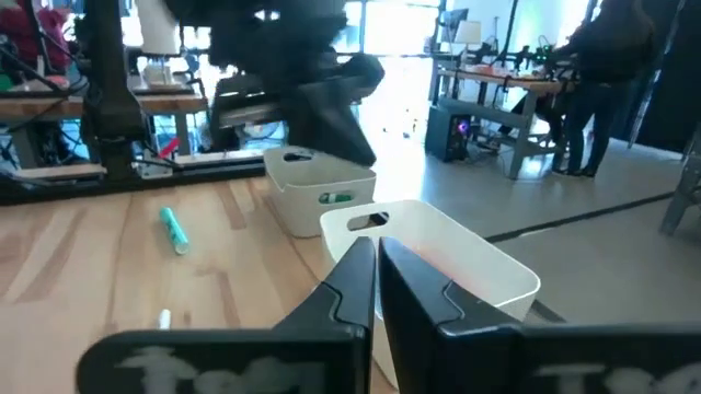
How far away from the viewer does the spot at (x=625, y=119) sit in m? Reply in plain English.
The spot at (x=625, y=119) sits about 3.94 m away.

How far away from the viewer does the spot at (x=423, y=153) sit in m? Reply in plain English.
The spot at (x=423, y=153) sits about 3.77 m away.

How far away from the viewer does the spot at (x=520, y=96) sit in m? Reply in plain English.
The spot at (x=520, y=96) sits about 3.34 m away.

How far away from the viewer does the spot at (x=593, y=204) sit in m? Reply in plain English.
The spot at (x=593, y=204) sits about 2.69 m away.

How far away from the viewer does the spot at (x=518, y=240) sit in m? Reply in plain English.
The spot at (x=518, y=240) sits about 2.14 m away.

